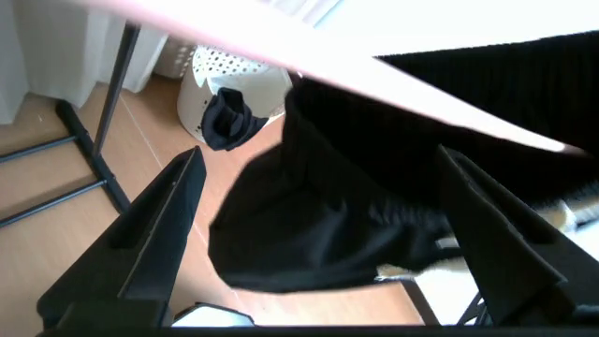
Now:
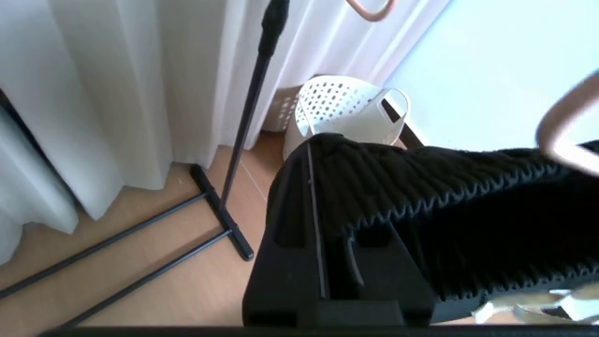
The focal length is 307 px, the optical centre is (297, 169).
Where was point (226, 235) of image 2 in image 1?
[98, 186]
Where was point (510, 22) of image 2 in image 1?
[407, 14]
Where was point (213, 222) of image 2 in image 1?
[83, 170]
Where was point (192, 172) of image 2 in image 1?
[58, 110]
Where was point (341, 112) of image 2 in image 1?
[245, 69]
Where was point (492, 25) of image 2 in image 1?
[393, 13]
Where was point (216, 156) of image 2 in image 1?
[93, 95]
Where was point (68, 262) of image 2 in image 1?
out of view
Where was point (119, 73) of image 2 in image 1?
out of view
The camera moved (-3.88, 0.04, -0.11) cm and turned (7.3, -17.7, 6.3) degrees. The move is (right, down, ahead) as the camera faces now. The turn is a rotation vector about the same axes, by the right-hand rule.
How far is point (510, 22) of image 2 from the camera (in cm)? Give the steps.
Same point in image 1: (407, 14)
Lens distortion: small
Corrected for the turn = (407, 14) rotated by (-7.3, 17.7, -6.3) degrees = (501, 22)
Shift in x = 501 − 510 = -9 px, too small to triangulate
Estimated depth ≈ 107.9 cm
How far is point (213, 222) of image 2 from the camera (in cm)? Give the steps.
Same point in image 1: (83, 170)
Lens distortion: small
Corrected for the turn = (83, 170) rotated by (-7.3, 17.7, -6.3) degrees = (204, 222)
Shift in x = 204 − 213 = -9 px, too small to triangulate
Estimated depth ≈ 108.3 cm
